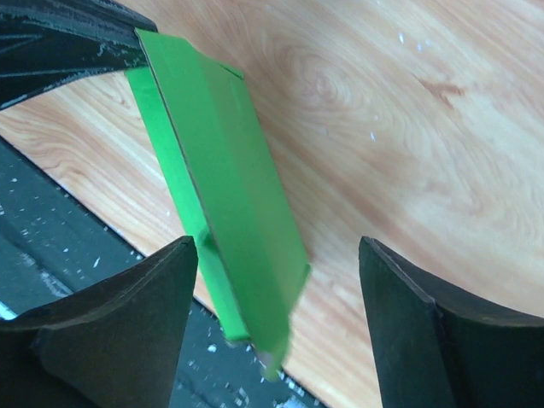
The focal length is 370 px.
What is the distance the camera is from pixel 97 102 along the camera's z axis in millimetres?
244

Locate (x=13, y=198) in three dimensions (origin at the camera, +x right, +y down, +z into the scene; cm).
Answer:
(-19.4, -0.4, 27.5)

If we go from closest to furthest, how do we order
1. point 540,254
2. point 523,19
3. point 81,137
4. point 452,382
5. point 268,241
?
point 452,382 < point 268,241 < point 523,19 < point 540,254 < point 81,137

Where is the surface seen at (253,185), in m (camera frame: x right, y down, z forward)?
(-0.008, -0.008, 0.161)

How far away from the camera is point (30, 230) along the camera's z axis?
0.279m

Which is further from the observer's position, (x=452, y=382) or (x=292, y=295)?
(x=292, y=295)

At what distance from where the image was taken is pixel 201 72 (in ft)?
0.470

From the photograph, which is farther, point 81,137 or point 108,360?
point 81,137

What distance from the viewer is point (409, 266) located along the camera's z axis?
0.347 feet

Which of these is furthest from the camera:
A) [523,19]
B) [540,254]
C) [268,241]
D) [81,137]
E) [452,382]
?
[81,137]

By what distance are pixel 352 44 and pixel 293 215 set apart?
104 mm

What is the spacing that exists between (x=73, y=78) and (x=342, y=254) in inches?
6.68

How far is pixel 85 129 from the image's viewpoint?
0.822 feet

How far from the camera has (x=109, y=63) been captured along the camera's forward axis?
128 millimetres

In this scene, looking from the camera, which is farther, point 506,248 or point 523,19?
point 506,248

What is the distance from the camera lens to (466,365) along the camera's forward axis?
61 millimetres

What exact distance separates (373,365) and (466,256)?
0.310 feet

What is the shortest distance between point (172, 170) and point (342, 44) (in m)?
0.121

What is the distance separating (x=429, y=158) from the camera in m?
0.204

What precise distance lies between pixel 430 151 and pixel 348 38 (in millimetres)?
78

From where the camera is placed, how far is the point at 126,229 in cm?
26.1

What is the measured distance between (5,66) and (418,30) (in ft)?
0.607

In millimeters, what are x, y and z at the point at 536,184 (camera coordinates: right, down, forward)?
(144, -10, 195)
